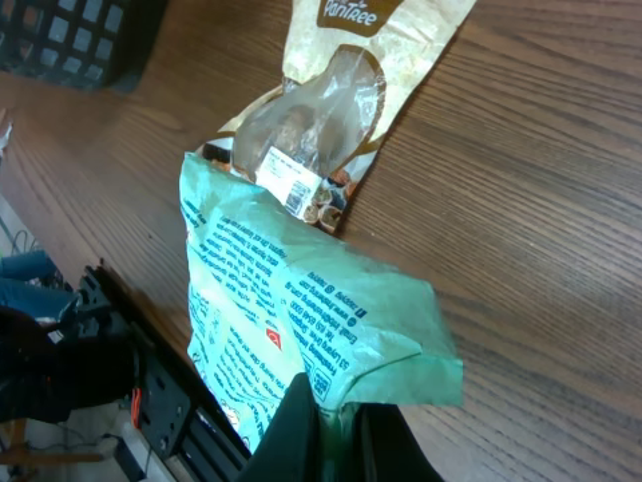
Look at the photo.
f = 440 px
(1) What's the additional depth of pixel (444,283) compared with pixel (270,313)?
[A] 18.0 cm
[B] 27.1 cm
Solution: A
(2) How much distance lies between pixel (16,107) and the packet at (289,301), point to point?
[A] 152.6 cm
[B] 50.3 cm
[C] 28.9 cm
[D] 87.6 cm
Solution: D
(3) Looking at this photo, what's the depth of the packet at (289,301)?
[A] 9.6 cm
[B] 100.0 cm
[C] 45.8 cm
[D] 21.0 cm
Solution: A
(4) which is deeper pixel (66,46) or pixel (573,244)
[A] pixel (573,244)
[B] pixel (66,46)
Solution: B
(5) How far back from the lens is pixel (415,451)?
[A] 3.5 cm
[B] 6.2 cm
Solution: B
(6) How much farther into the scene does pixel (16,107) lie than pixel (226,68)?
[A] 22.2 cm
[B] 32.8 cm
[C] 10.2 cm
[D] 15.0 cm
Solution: B
